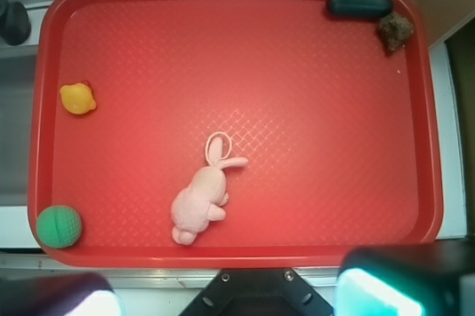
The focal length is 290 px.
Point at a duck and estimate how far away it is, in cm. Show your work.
Position in the image: (78, 98)
Opposite edges: (62, 103), (92, 93)
Size in pixels = √((92 − 62)² + (103 − 93)²) = 32 px
Actual size ≈ 3.3 cm
Distance from the camera = focal length × actual size ÷ size in pixels = 290 × 3.3 ÷ 32 = 29.9 cm
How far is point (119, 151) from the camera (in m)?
0.31
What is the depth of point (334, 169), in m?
0.31
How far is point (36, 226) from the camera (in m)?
0.29
